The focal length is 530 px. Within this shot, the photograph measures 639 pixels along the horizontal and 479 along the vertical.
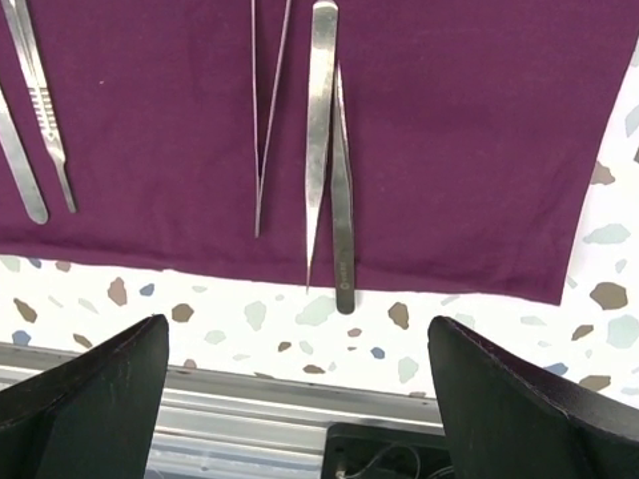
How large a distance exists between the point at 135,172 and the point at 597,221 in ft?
0.74

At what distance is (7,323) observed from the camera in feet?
1.07

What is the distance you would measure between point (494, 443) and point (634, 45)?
18.9 cm

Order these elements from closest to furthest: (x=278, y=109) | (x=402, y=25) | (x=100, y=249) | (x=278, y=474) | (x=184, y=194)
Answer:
(x=402, y=25) < (x=278, y=109) < (x=184, y=194) < (x=100, y=249) < (x=278, y=474)

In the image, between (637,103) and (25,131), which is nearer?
(637,103)

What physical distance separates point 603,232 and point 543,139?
0.06 m

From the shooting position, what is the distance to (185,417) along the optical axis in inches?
13.96

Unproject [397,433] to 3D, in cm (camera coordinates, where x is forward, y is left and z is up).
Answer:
(34.3, -5.1, -12.9)

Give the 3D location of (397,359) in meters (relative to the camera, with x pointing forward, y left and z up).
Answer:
(0.313, -0.046, -0.072)

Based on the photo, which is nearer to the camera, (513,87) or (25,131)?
(513,87)

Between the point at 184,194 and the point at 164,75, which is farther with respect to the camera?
the point at 184,194

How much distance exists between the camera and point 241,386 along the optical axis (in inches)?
13.23

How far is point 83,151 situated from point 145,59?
0.06 m

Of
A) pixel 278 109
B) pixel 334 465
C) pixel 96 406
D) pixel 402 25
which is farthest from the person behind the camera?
pixel 334 465

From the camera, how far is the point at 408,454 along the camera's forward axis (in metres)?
0.34

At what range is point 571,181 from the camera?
244 millimetres

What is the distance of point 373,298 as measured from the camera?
0.956 feet

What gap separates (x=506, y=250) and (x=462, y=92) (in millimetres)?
81

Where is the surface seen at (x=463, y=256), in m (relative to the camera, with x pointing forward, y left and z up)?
(0.265, -0.072, -0.009)

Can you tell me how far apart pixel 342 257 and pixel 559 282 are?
4.10 inches

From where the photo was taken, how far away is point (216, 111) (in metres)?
0.24

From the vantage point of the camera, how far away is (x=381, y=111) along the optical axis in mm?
236

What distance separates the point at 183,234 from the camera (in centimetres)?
27.3
